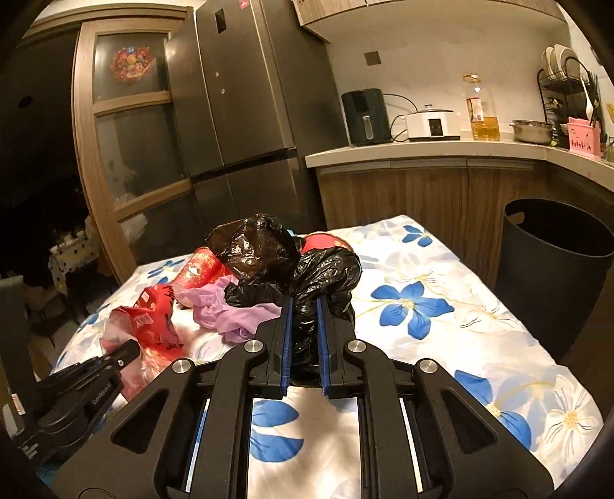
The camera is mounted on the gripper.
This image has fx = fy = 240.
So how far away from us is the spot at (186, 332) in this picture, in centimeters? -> 26.4 cm
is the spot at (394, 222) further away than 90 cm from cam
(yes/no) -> no
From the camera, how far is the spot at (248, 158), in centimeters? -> 91.4 cm
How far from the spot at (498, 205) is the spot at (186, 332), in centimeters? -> 96.2 cm
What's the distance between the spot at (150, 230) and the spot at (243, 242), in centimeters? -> 127.5 cm
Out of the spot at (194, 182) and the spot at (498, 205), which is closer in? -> the spot at (498, 205)
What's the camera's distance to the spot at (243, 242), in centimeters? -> 12.6 cm
